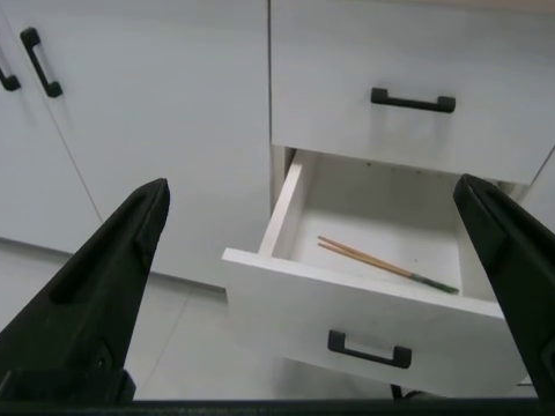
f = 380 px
**Question:** Say the depth of the spot at 65,336.
a. 15 cm b. 7 cm
**Answer:** b.

**Question:** What distance separates the spot at 74,327 from the camera?
a. 2 cm b. 5 cm c. 7 cm d. 3 cm
**Answer:** c.

**Question:** What's the distance from my viewpoint to the spot at 250,28?
a. 20 cm b. 31 cm c. 47 cm d. 72 cm
**Answer:** c.

**Question:** The spot at 67,282 — depth?
a. 4 cm b. 8 cm c. 2 cm
**Answer:** b.

**Question:** For this image, determine the depth of the spot at 113,335.
a. 5 cm b. 9 cm c. 3 cm d. 2 cm
**Answer:** b.

